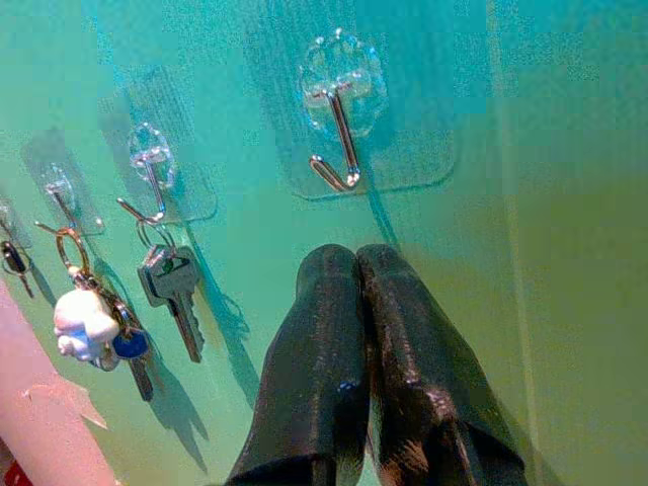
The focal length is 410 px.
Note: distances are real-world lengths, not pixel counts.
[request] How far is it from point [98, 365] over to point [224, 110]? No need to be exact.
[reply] 186 millimetres
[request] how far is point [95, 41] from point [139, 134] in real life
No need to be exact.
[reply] 35 millimetres
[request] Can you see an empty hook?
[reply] yes
